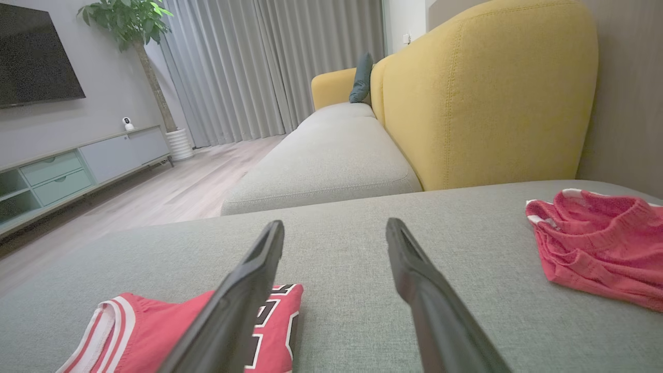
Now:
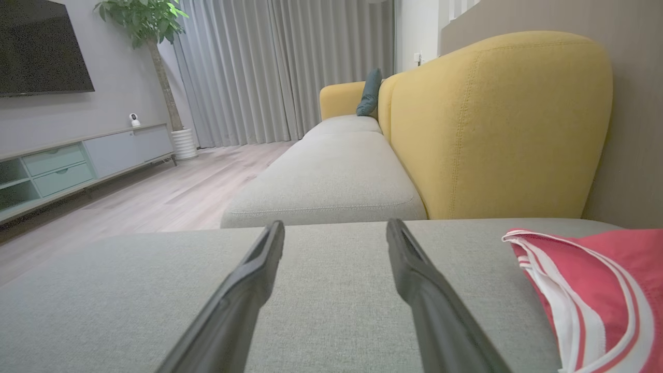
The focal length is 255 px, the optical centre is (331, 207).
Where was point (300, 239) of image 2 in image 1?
[299, 220]
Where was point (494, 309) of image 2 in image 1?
[486, 260]
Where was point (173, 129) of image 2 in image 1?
[167, 131]
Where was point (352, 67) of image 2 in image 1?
[343, 55]
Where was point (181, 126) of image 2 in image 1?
[175, 127]
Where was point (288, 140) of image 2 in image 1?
[283, 133]
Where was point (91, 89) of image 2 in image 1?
[82, 95]
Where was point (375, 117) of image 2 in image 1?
[368, 103]
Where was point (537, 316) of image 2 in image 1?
[528, 264]
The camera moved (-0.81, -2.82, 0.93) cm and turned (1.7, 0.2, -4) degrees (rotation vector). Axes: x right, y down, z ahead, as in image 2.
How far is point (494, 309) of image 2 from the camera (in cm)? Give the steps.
Match in image 1: (486, 260)
Lens distortion: small
Corrected for the turn = (486, 260) rotated by (-1.7, -0.2, 4) degrees = (482, 279)
Parallax in y = 279 - 309 = -30 px
Pixels from centre = 279 - 207 = 72 px
Depth = (focal length × move down - pixels from centre × move ahead) / parallax = (255 × (-2.82) - 72 × 0.93) / (-30) = (-719.1 - 66.96) / (-30) = -786.06 / (-30) = 26.2 cm
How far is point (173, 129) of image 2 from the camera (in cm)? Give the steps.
Match in image 1: (167, 131)
Lens distortion: small
Corrected for the turn = (167, 131) rotated by (-1.7, -0.2, 4) degrees = (173, 128)
Parallax in y = 128 - 129 = -1 px, too small to triangulate
Depth by eye ≈ 326.2 cm
